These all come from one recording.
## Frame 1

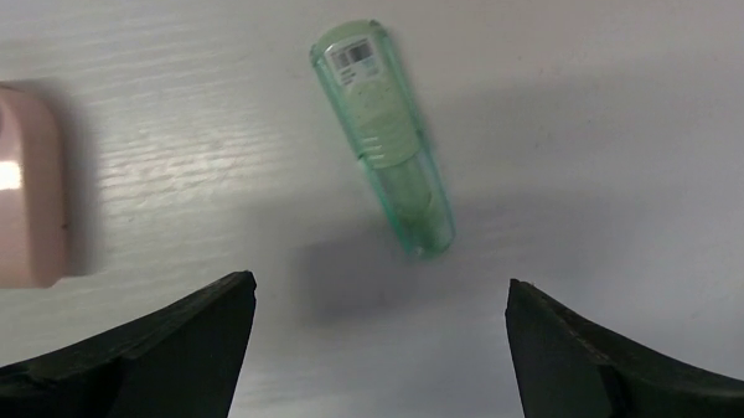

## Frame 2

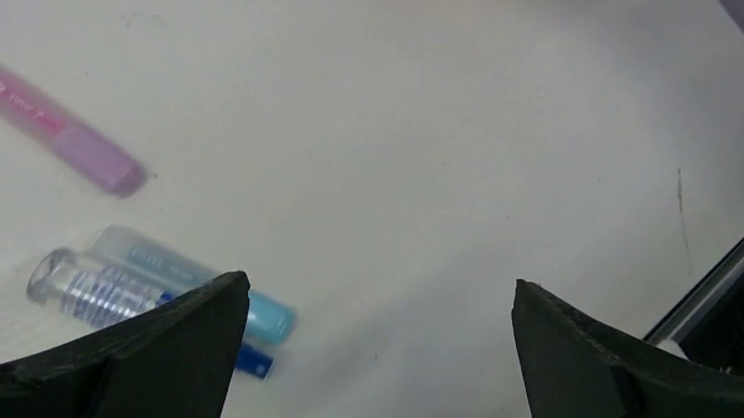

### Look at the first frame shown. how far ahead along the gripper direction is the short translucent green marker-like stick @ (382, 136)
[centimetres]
5.3cm ahead.

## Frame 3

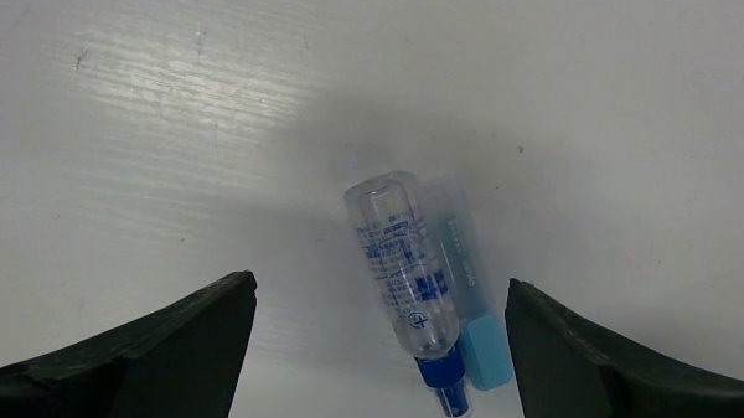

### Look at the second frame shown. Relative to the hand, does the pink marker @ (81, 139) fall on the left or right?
Easy: left.

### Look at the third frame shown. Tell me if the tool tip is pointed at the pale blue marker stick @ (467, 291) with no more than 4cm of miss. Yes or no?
No

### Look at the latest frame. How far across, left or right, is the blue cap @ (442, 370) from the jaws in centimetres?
Maybe 2.8cm to the right.

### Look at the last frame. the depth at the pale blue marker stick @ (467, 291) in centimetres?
Somewhere near 24.5cm.

